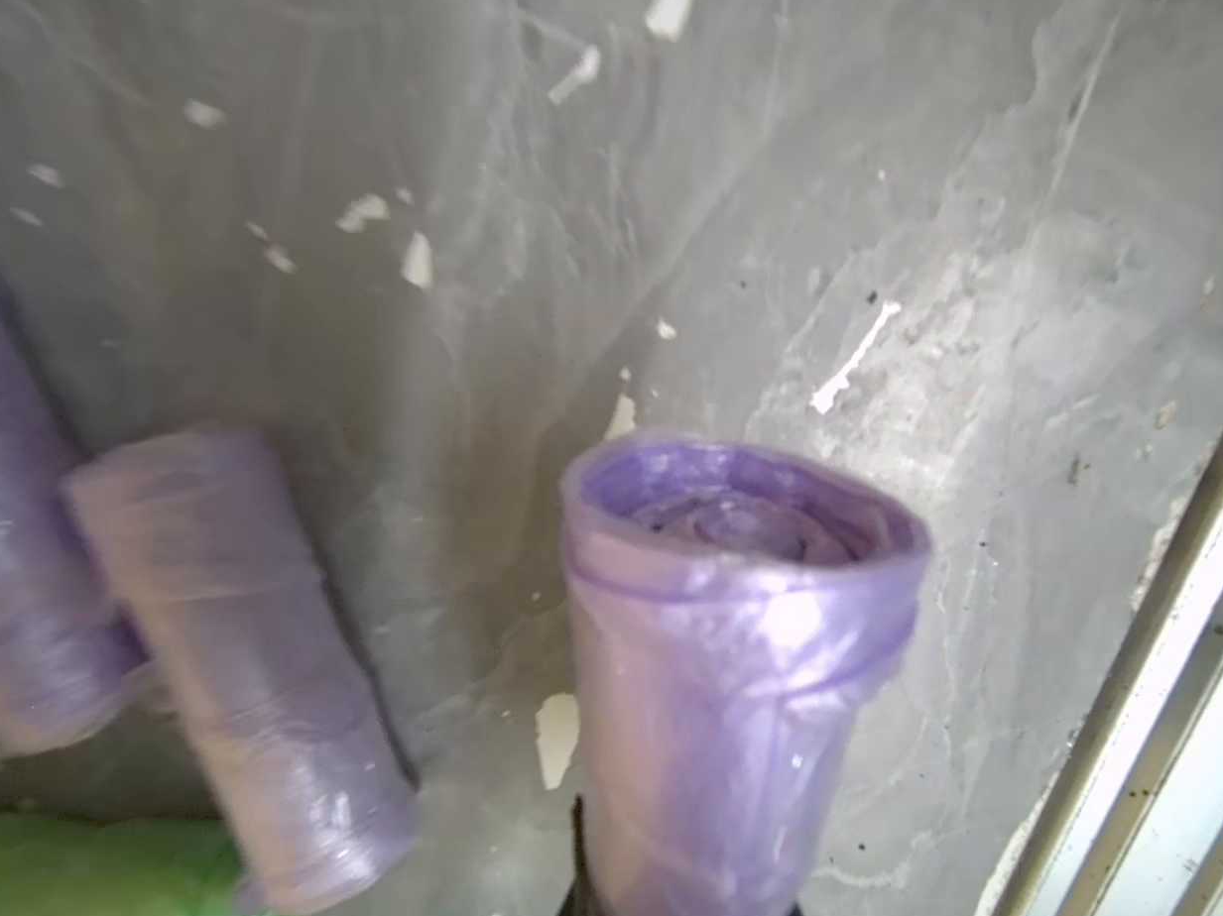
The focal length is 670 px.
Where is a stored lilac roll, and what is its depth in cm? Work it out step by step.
Location: (187, 519)
Edge pixels: (152, 439), (366, 887)
Size in the image = √((366 - 152)² + (887 - 439)²) = 496 px
Real size ≈ 9.9 cm
Distance = focal length × real size / size in the image = 670 × 9.9 / 496 = 13.4 cm
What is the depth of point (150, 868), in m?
0.16
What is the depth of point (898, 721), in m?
0.17
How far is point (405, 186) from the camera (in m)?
0.14
